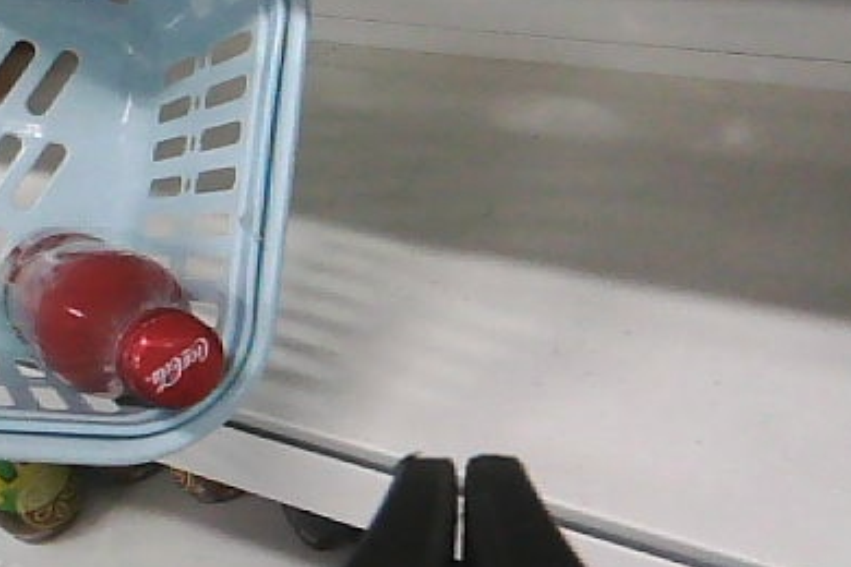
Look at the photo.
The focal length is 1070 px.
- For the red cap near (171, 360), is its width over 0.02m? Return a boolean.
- True
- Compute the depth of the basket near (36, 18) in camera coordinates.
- Around 0.496m.
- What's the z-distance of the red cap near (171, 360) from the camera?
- Around 0.324m.
